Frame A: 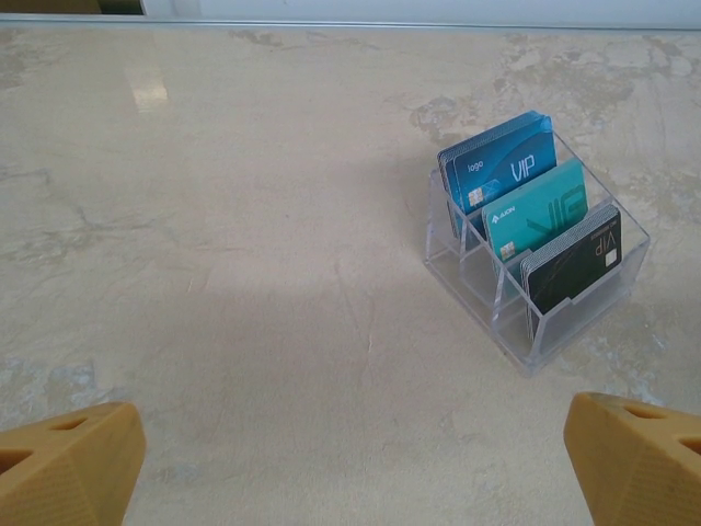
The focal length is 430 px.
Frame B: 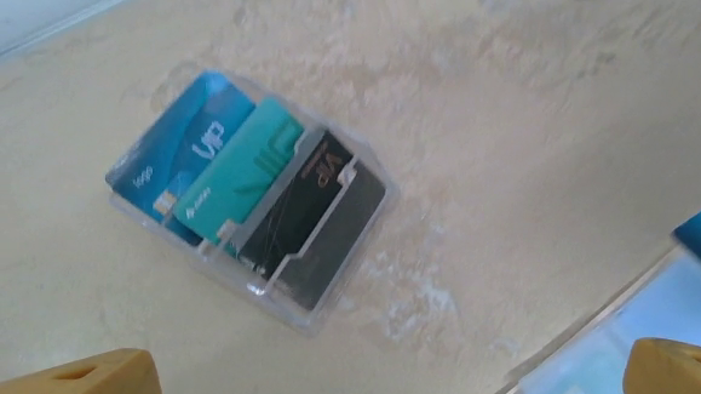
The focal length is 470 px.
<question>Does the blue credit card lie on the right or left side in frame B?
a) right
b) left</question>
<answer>b)</answer>
